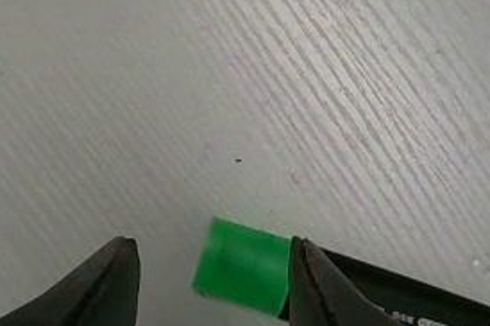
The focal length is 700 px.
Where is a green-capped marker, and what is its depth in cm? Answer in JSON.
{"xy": [244, 265], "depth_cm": 23.6}
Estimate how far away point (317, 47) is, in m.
0.25
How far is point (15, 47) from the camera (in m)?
0.26
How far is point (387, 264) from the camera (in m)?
0.25
